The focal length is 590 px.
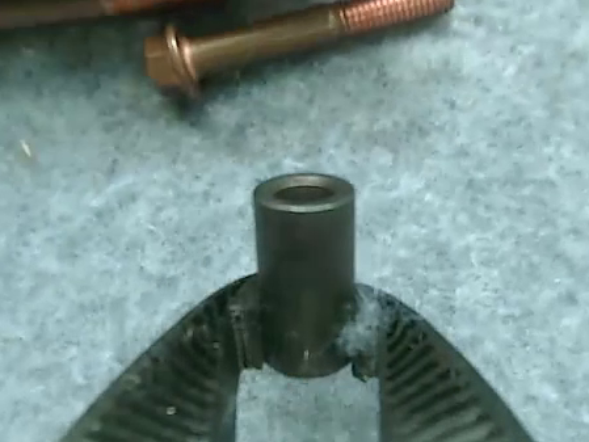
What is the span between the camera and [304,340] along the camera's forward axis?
0.110 metres

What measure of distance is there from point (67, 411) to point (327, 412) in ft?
0.223

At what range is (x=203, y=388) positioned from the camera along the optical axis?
9.7 centimetres

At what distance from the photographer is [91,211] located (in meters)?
0.160

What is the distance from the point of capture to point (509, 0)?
13.8cm

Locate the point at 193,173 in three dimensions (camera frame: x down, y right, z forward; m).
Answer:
(-0.012, -0.026, 0.155)

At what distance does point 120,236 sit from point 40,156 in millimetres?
31

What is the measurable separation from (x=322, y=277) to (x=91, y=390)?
0.086 meters

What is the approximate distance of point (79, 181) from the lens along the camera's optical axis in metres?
0.161

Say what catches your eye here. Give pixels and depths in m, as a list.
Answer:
- dark sleeve (303, 249): 0.104 m

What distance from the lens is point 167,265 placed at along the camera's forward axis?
0.157 meters

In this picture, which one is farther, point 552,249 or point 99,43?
point 99,43

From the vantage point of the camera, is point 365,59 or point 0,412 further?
point 0,412

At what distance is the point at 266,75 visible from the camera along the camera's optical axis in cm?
15.0

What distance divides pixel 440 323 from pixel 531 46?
71 millimetres

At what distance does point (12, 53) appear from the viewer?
16.3 centimetres

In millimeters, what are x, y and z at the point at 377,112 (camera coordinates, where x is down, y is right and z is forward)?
(-27, 21, 145)
